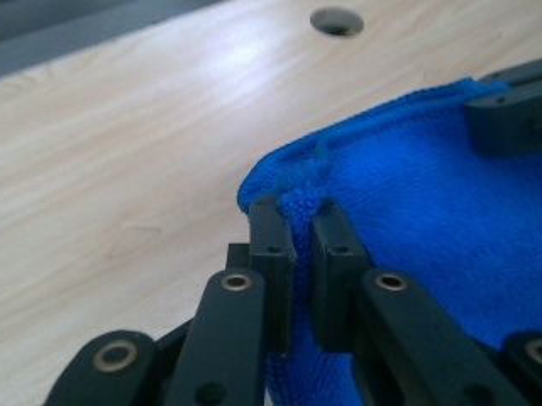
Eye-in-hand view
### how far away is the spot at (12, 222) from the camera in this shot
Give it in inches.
Around 8.0 inches

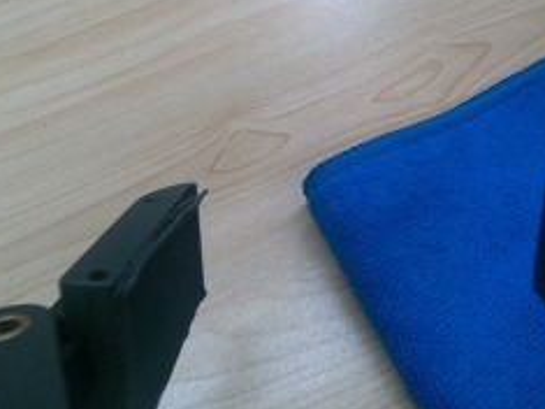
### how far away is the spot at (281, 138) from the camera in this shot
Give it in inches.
Around 7.4 inches

